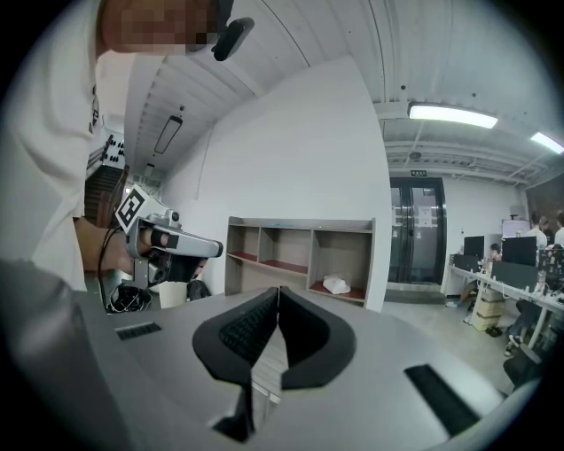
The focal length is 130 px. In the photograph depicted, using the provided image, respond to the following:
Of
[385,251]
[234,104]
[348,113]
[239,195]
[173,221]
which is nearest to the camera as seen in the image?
[173,221]

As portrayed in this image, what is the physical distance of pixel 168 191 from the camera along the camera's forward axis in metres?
2.784

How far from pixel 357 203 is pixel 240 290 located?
1.029 metres

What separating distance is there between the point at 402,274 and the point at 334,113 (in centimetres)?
324.9

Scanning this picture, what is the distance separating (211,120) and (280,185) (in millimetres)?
2025

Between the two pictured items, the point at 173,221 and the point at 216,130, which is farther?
the point at 216,130

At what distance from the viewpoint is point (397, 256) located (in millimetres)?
2317

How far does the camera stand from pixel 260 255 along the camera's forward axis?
0.761 metres

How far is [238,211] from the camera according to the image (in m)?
1.085

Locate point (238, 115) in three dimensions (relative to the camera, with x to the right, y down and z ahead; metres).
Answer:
(-0.551, -1.367, 1.335)

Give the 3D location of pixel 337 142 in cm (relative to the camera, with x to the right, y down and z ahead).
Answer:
(33.3, -50.1, 68.9)

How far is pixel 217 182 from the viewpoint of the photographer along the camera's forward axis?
4.389ft

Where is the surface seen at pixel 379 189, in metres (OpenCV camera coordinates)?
(0.485, -0.179, 0.560)

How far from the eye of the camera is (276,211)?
2.886 ft

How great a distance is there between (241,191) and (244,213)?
19.7 cm

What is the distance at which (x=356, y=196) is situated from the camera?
2.048 feet

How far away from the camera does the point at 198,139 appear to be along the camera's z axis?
2004 millimetres

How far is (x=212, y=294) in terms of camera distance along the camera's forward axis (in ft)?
4.069

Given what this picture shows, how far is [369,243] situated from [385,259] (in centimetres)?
11.0

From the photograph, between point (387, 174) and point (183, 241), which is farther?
point (387, 174)

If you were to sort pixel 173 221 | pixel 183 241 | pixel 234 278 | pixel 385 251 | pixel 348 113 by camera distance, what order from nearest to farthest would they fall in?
pixel 183 241, pixel 173 221, pixel 385 251, pixel 348 113, pixel 234 278

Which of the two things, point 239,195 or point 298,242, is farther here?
point 239,195

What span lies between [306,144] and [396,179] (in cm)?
303.0
